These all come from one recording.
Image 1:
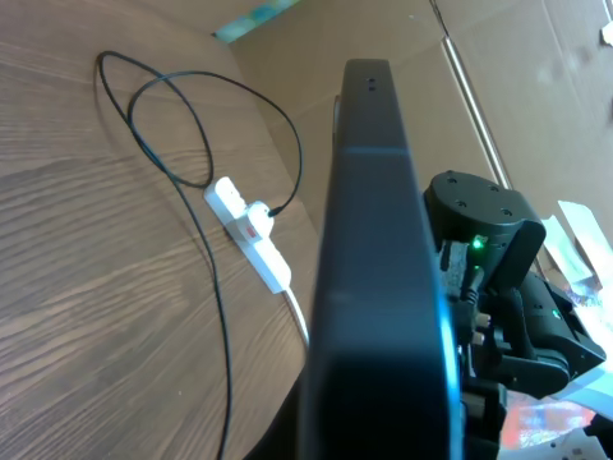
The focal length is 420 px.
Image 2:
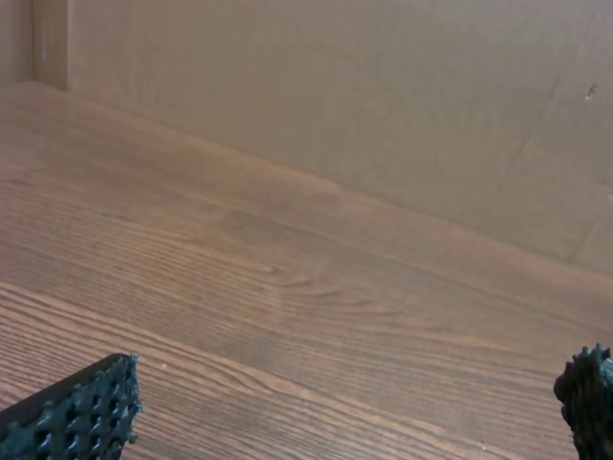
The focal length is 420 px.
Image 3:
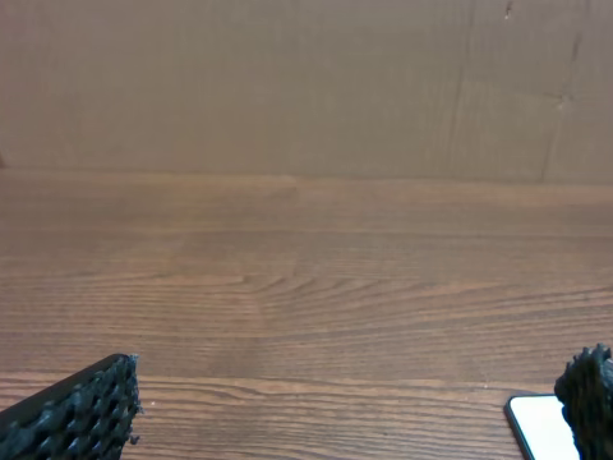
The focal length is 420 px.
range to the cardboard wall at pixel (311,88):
565 mm.
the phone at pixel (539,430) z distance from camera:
249 mm.
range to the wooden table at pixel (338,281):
397 mm.
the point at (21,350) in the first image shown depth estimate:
320 mm.
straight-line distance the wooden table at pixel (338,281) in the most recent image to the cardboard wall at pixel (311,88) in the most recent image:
295 mm.
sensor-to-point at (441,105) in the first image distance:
866 mm.
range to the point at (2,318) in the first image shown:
318 mm.
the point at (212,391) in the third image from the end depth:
478 mm.
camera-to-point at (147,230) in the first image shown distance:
490 mm.
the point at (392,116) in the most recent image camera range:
573 mm.
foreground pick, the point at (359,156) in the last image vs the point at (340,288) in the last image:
The point at (340,288) in the last image.
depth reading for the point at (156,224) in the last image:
500 mm.
